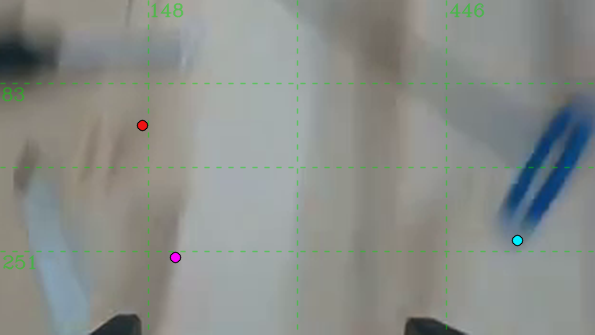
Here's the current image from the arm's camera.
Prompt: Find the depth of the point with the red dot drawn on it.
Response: 26.2 cm from the camera.

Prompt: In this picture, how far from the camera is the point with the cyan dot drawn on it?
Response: Its depth is about 27.8 cm.

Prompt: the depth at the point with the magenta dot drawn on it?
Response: The camera is 23.8 cm from the point with the magenta dot drawn on it.

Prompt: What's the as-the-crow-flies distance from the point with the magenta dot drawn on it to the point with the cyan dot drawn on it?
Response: Around 14.8 cm, point to point.

